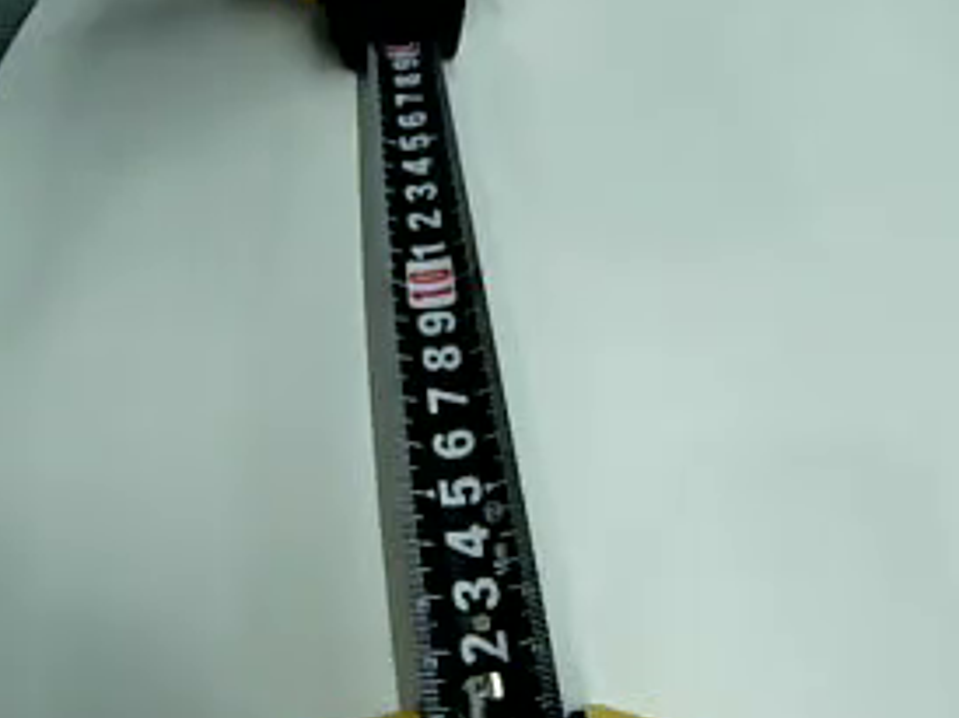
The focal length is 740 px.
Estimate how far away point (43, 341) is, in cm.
17.3
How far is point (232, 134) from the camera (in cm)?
21.7
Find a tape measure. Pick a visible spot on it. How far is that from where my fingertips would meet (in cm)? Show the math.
Where the fingertips would meet: at (525, 680), depth ~ 12.5 cm
Tape measure: at (460, 541), depth ~ 13.5 cm
Forward = object depth - fingertip depth = 13.5 - 12.5 = 1.0 cm
Right of the fingertips ~ -1.2 cm
Down from the fingertips ~ -2.4 cm
Distance = sqrt(forward**2 + right**2 + down**2) = sqrt(1.0**2 + (-1.2)**2 + (-2.4)**2) = 2.9 cm
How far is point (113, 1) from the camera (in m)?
0.275
